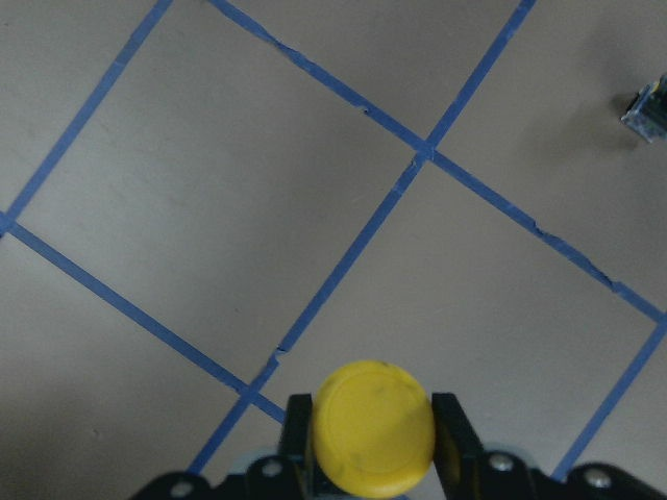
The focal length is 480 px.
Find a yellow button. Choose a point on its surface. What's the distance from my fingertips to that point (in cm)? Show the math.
Where the fingertips would meet: at (371, 424), depth ≈ 16.0 cm
Yellow button: at (376, 432), depth ≈ 14.0 cm
Forward = object depth - fingertip depth = 14.0 - 16.0 = -2.0 cm
Right of the fingertips ≈ 0.0 cm
Down from the fingertips ≈ -0.5 cm
Distance = sqrt(forward^2 + right^2 + down^2) = sqrt((-2.0)^2 + 0.0^2 + (-0.5)^2) = 2.1 cm
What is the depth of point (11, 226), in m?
0.385
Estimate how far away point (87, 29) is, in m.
0.385
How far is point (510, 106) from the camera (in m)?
0.387
